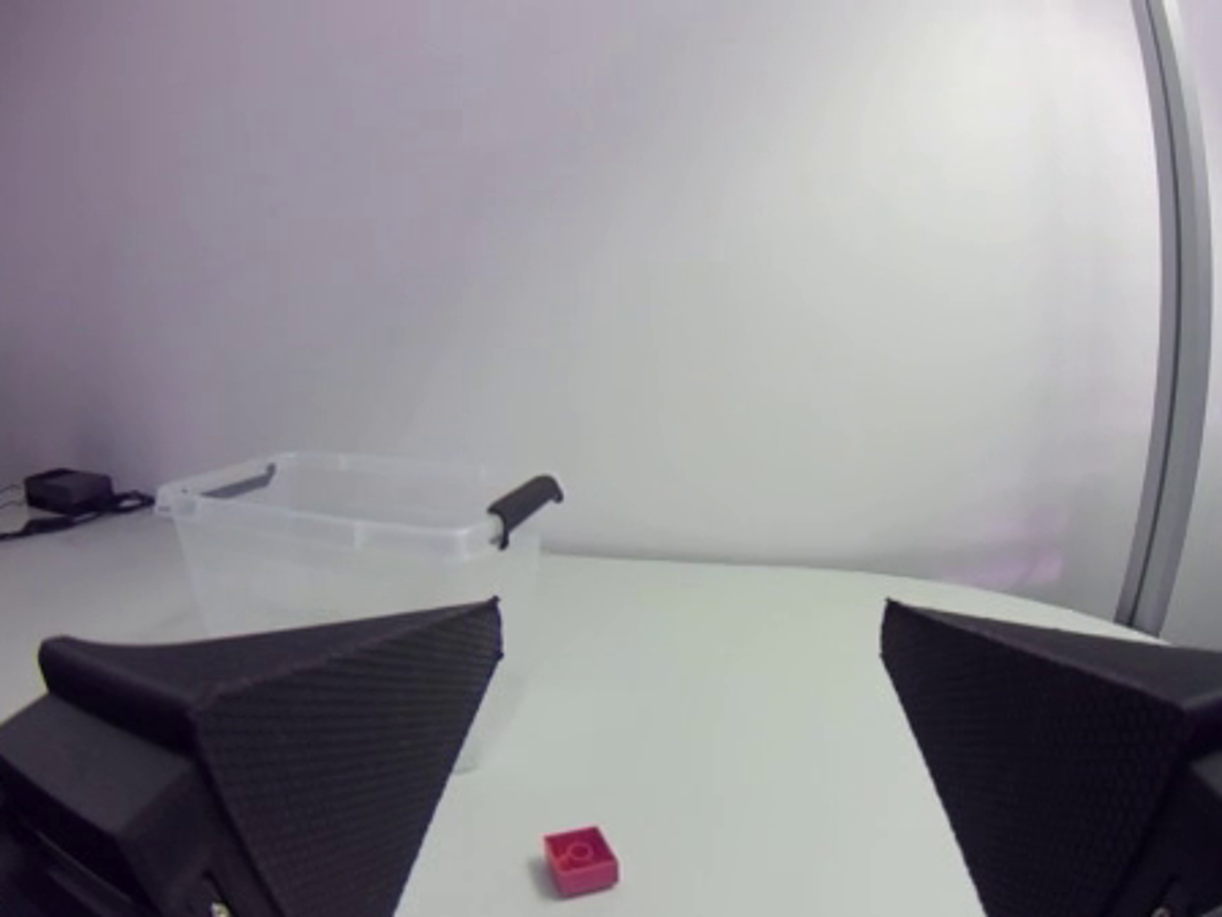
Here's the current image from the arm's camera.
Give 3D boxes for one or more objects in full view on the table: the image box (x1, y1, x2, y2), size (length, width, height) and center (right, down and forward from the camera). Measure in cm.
1. small red box: [544, 827, 618, 898]; [3.5, 3.2, 2.3]; [-2.3, 21.6, 27.9] cm

